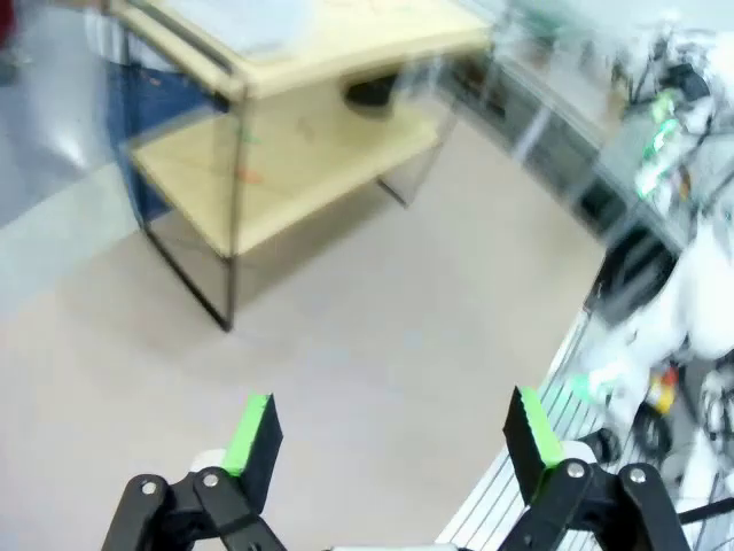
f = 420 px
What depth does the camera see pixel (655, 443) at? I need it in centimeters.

81.2 centimeters

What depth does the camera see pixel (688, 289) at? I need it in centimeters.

60.6 centimeters

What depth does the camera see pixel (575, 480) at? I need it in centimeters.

8.4 centimeters

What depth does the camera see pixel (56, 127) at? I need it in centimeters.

157.6 centimeters

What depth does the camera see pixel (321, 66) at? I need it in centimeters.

29.1 centimeters

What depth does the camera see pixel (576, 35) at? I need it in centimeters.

182.7 centimeters

